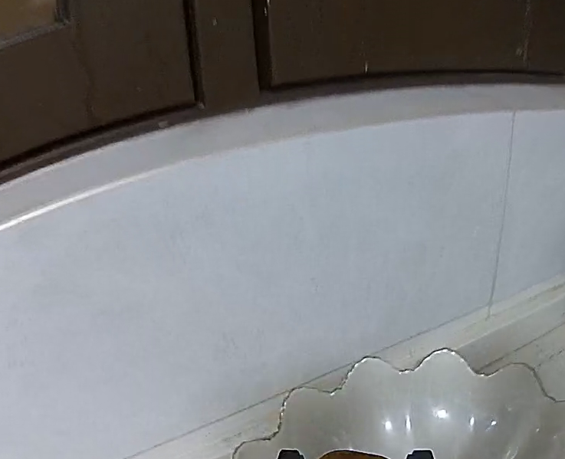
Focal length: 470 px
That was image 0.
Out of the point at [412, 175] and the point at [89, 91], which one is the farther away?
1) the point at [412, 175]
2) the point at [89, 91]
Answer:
1
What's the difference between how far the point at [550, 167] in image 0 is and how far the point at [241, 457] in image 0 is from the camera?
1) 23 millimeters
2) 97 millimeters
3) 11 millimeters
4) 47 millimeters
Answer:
2
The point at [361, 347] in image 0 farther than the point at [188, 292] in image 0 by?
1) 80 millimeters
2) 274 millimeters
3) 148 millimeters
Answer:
1
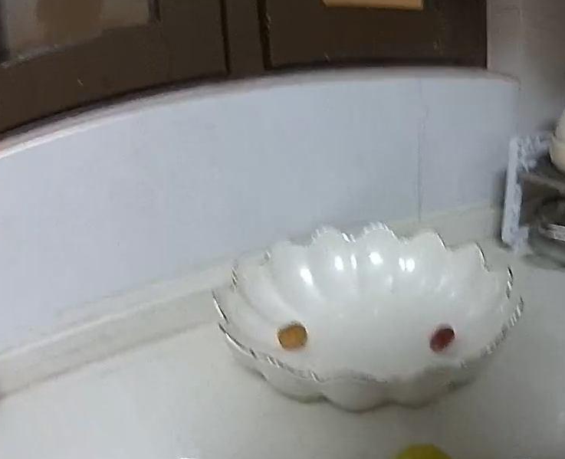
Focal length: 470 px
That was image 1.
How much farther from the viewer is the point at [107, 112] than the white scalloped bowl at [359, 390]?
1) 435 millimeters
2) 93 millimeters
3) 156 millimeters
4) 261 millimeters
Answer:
3
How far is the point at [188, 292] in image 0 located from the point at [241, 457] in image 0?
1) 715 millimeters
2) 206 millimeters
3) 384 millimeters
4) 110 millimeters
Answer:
4
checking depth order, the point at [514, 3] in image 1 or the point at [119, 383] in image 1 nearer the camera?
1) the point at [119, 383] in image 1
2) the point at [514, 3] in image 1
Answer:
1
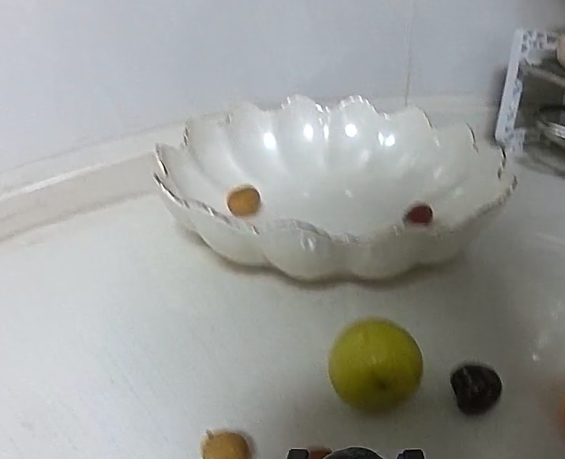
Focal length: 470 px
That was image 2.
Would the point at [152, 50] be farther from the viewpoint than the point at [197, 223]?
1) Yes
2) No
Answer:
1
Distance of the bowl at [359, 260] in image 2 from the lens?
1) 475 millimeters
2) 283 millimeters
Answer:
2
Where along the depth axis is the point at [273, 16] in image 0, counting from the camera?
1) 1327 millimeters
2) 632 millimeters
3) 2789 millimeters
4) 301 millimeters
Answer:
4
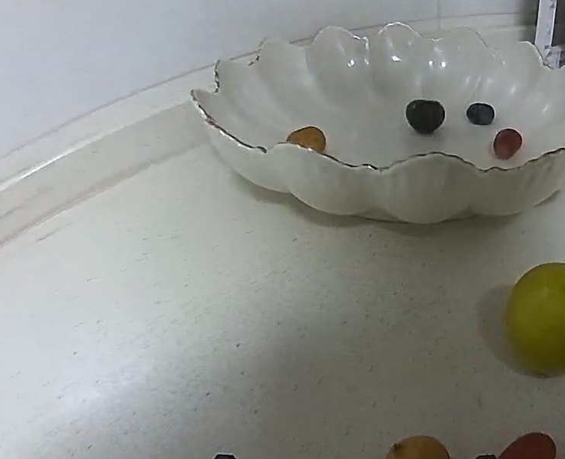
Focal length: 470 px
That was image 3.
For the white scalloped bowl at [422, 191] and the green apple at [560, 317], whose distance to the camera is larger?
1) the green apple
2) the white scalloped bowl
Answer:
2
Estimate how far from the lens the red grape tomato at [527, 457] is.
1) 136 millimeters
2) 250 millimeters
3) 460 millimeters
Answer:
1
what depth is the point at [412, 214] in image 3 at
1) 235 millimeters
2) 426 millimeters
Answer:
1
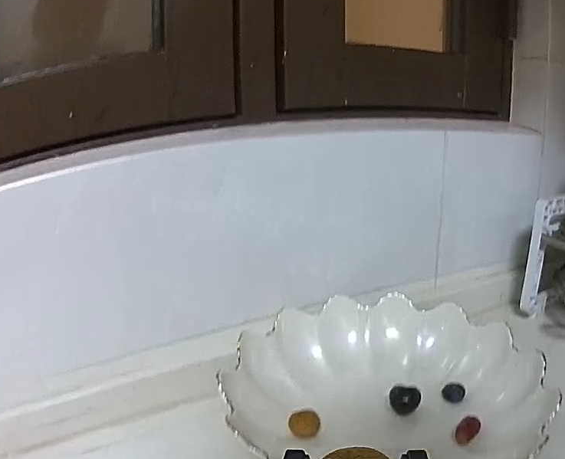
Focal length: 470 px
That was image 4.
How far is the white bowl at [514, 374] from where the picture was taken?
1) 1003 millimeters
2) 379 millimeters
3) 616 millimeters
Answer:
2
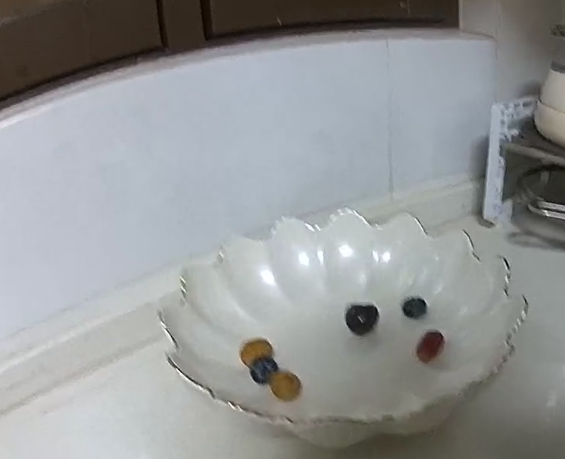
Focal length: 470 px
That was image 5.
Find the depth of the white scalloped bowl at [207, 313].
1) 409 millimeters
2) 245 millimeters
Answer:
1
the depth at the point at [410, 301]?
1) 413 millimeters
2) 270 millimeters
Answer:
1
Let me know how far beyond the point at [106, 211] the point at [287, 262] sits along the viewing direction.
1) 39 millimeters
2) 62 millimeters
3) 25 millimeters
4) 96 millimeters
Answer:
2
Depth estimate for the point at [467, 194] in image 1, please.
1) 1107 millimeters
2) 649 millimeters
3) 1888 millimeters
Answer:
2
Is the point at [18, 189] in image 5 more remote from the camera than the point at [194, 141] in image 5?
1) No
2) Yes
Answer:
1
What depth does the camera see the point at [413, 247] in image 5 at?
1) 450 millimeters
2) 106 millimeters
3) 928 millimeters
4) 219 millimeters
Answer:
1
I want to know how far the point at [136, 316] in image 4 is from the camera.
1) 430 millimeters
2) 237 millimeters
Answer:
1
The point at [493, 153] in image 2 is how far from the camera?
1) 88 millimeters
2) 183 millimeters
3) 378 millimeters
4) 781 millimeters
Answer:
3
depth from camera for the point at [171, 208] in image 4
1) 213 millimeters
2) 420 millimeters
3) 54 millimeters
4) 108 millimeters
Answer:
2
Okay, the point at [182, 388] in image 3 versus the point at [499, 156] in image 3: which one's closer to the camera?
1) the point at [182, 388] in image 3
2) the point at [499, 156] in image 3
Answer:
1
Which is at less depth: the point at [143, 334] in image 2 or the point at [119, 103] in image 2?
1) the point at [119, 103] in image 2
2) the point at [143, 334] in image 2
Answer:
2
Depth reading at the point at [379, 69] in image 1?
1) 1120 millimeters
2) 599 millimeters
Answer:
2
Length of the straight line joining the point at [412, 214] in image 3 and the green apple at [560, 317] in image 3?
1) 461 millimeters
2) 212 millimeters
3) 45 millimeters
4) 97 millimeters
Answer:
4
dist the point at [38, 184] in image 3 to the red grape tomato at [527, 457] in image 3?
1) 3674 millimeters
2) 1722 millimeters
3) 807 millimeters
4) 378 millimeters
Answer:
4
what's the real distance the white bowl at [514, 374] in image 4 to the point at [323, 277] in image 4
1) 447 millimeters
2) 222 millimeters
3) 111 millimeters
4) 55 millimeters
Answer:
2
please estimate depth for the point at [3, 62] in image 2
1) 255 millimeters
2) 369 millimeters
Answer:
2
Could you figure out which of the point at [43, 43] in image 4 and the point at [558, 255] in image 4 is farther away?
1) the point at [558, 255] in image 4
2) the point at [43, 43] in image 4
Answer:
1
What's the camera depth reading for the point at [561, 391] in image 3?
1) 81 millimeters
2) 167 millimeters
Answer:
2
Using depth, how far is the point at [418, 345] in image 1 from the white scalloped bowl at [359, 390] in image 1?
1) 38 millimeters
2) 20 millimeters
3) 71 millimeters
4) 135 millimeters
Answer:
4
